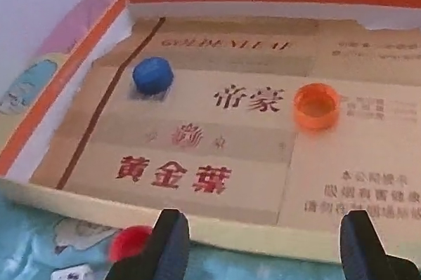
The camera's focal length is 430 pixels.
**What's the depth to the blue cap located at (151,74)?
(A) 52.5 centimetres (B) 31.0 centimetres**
(B)

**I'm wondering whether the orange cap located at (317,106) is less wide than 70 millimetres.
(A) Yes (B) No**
(A)

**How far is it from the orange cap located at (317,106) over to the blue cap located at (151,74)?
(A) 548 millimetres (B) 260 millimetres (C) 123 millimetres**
(C)

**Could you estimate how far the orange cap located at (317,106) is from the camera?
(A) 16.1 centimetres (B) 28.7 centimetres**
(B)

